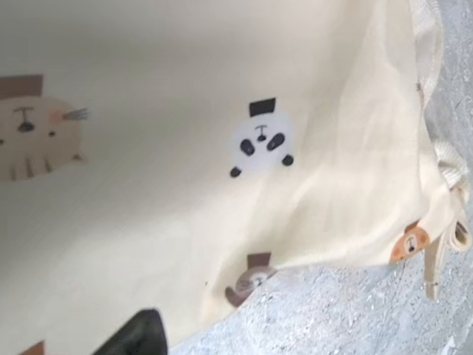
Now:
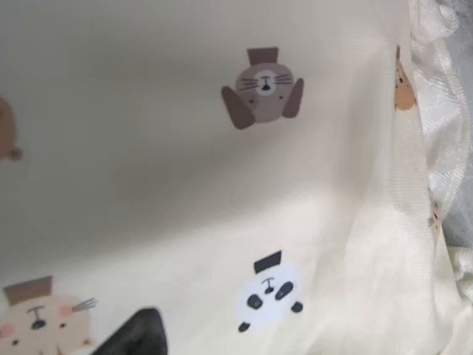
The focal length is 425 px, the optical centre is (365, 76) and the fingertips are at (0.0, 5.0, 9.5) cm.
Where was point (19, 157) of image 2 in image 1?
out of view
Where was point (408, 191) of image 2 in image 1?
[400, 52]
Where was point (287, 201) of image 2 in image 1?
[285, 44]
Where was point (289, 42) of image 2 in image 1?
out of view
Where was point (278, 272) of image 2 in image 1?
[272, 121]
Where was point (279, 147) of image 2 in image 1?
out of view
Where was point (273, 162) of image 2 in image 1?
out of view
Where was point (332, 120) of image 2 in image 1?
out of view
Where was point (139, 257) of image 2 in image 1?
[138, 69]
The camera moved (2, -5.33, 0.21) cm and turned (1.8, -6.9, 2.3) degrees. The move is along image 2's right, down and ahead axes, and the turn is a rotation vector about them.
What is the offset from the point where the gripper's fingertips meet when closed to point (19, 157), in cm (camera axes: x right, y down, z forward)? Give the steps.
Match in image 1: out of view, so can't triangulate
Depth by eye ≈ 12.7 cm
Right of the camera ≈ -10.3 cm
Down from the camera ≈ 2.2 cm
From the fingertips = (right, down, depth) - fingertips = (-10.3, 2.2, 12.7) - (0.0, 5.0, 9.5) = (-10.3, -2.8, 3.2) cm
Between the fingers? no
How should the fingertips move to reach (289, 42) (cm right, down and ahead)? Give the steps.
Match in image 1: out of view, so can't triangulate
Depth by eye ≈ 15.9 cm
Right of the camera = (x - centre x) * depth / focal length = (289 - 365) * 15.9 / 425 = -2.8 cm
Down from the camera = (y - centre y) * depth / focal length = (42 - 76) * 15.9 / 425 = -1.3 cm
From the fingertips = (right, down, depth) - fingertips = (-2.8, -1.3, 15.9) - (0.0, 5.0, 9.5) = (-2.8, -6.3, 6.4) cm
Between the fingers? no
